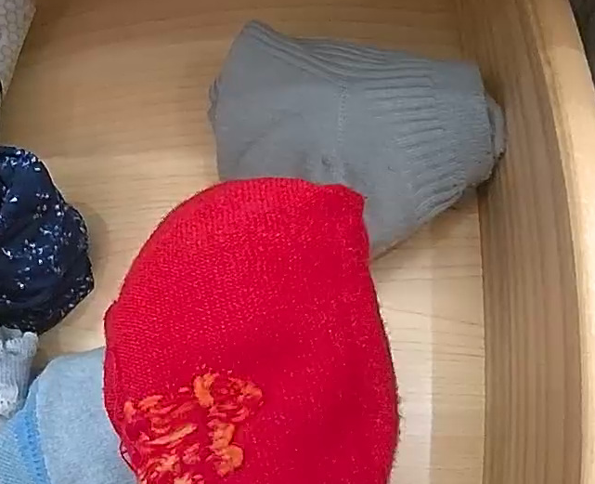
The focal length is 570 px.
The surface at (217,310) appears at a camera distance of 4.2 in.
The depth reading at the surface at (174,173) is 10.0 in.
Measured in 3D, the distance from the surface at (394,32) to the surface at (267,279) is 8.5 in.
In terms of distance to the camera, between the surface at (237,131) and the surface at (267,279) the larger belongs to the surface at (237,131).
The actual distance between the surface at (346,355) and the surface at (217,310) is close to 1.0 in.
